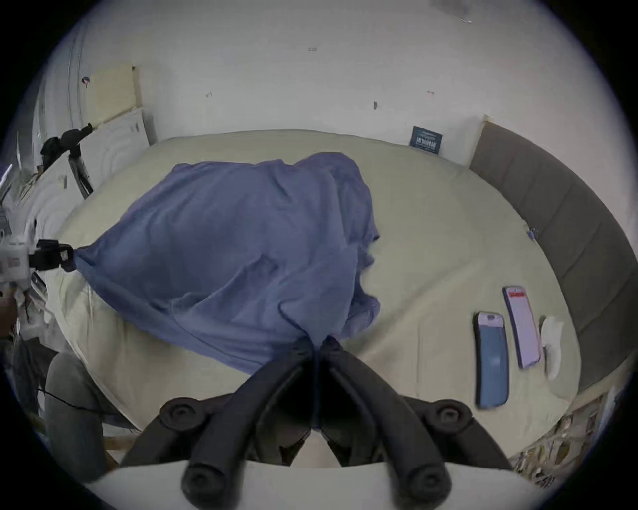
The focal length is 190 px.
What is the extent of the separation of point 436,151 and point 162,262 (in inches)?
48.42

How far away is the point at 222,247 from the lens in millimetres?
255

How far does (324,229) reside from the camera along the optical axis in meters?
0.28

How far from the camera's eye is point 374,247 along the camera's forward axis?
29.3 centimetres

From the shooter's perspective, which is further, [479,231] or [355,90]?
[355,90]

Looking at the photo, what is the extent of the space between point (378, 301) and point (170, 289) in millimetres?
279

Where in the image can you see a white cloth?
(550, 342)

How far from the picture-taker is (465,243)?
12.24 inches

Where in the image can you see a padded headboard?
[552, 214]

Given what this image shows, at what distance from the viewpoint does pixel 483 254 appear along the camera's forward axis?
0.970ft

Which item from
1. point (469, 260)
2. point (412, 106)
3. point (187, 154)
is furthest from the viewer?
point (412, 106)

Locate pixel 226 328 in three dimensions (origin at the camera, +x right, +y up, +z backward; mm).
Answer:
(-96, -75, -172)

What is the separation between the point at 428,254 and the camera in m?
0.29

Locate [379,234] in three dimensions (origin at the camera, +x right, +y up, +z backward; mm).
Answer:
(104, 36, -313)

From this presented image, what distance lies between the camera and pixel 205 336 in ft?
0.54

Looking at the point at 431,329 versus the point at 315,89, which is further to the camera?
the point at 315,89

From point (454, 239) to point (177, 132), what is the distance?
65.37 inches

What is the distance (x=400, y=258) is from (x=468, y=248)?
0.17 meters

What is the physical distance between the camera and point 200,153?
0.59 meters
